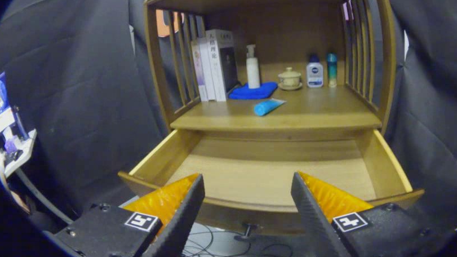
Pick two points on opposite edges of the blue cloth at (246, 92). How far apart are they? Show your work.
Physical size ≈ 15.8 cm
Edge pixels: (229, 94), (275, 89)
Apparent size = sqrt((275 - 229)^2 + (94 - 89)^2) = 46 px
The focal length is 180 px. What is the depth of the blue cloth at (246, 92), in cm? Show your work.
Distance = focal length * physical size / apparent size = 180 * 15.8 / 46 = 61.8 cm
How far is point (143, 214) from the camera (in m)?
0.064
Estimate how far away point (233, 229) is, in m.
0.244
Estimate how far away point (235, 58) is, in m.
0.698
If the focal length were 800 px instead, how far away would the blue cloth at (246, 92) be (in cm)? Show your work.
Distance = focal length * physical size / apparent size = 800 * 15.8 / 46 = 274.8 cm
